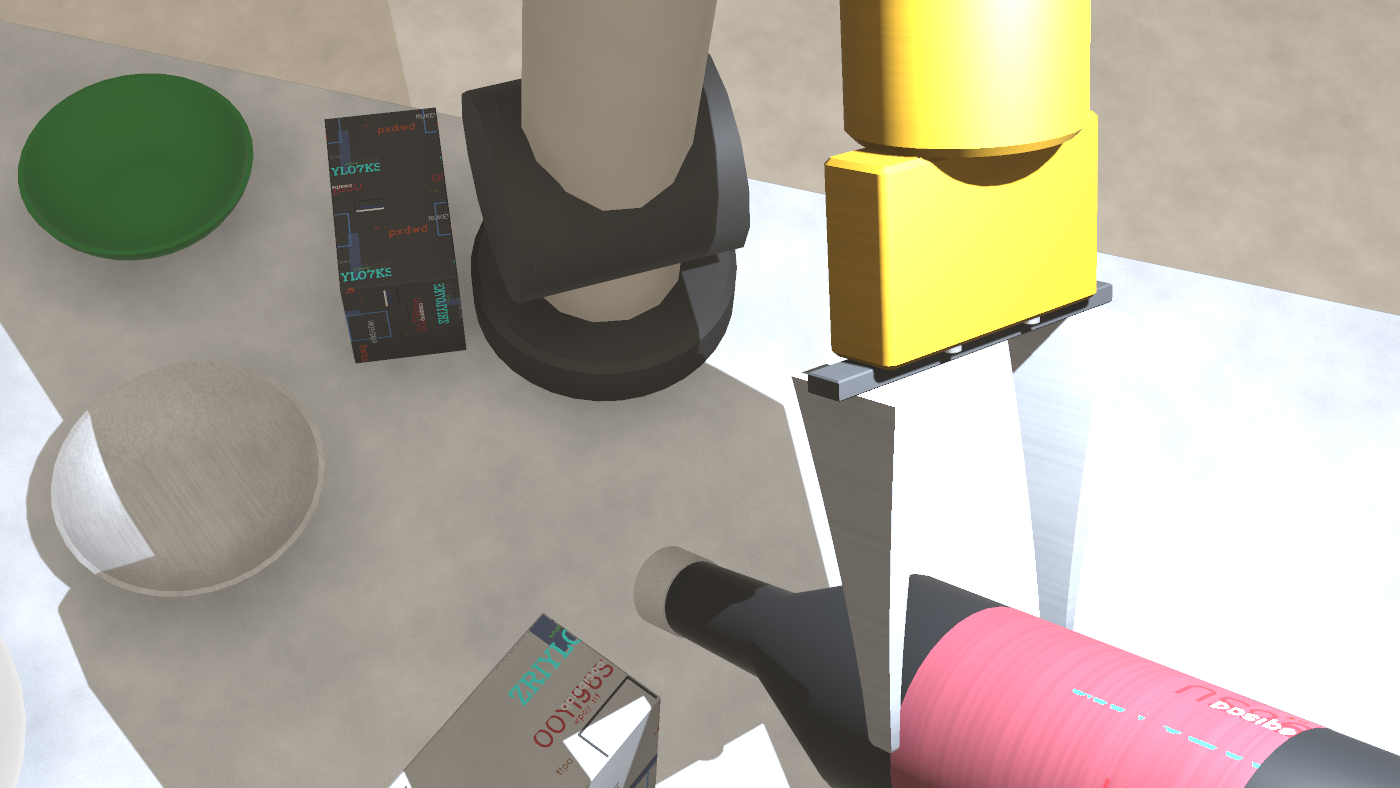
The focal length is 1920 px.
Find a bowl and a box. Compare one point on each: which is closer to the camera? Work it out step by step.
Bowl: at (136, 166), depth ~ 109.0 cm
Box: at (394, 235), depth ~ 99.1 cm
Compare the depths: 99.1 < 109.0
Closer to the camera: box
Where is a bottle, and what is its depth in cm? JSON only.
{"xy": [993, 695], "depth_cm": 55.2}
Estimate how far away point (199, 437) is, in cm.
99.9
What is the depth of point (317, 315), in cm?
104.7
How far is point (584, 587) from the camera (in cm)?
96.7
